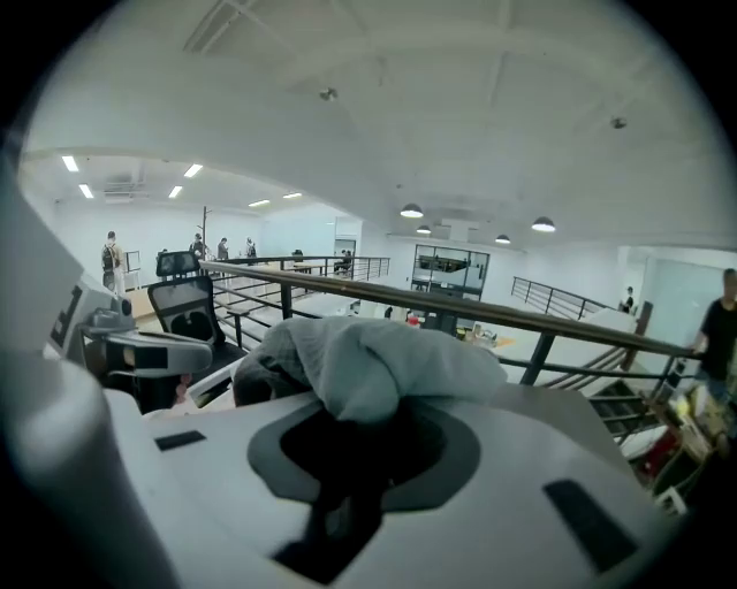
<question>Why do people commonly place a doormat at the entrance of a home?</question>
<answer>A doormat allows people to wipe dirt and moisture from their shoes before they enter.</answer>
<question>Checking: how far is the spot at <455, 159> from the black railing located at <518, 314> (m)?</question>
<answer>4.09 metres</answer>
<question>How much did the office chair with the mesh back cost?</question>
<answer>The price of the chair cannot be determined from the photo.</answer>
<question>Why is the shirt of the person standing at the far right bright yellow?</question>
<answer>The shirt is black, not yellow.</answer>
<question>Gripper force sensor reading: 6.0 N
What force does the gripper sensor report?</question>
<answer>6.0 N</answer>
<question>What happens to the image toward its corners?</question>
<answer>It darkens to black.</answer>
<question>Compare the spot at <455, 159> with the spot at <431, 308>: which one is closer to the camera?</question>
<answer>The spot at <431, 308></answer>
